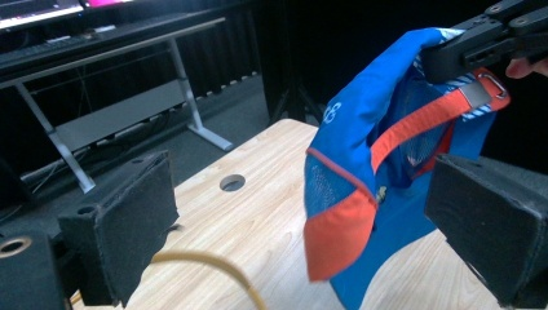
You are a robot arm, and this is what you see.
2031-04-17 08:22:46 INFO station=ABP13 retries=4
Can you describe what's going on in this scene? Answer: A blue and orange fabric item with mesh panels is being held up over a light wood table, with dark gripper parts around it. Behind the table is another desk with pale metal legs, with lit screens partly visible at the top left. Dark curtains hang in the background, and a yellowish cable lies on the near side of the table.
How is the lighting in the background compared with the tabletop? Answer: The background is much darker.
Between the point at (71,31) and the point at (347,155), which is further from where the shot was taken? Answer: the point at (71,31)
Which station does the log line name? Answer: ABP13
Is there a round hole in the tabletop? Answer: Yes, there is.
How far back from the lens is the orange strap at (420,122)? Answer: 0.17 m
